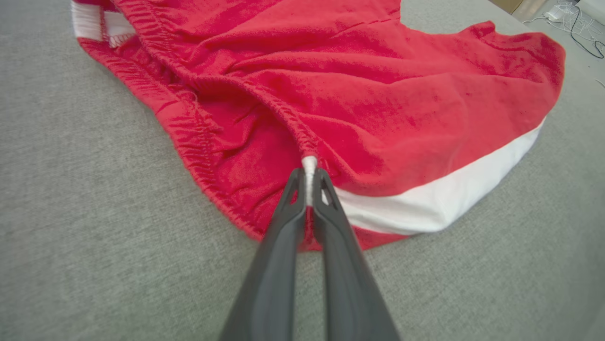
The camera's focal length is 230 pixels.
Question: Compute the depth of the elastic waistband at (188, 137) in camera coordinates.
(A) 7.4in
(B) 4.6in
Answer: (B) 4.6in

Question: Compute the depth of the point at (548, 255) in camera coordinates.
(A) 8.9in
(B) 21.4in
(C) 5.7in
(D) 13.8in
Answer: (C) 5.7in

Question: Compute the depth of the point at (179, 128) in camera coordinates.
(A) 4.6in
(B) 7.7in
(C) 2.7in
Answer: (A) 4.6in

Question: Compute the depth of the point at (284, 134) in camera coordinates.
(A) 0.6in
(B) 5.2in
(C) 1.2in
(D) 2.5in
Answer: (B) 5.2in

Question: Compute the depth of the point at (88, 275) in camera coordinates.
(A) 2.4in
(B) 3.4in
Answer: (B) 3.4in

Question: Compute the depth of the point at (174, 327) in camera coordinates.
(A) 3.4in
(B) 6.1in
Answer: (A) 3.4in

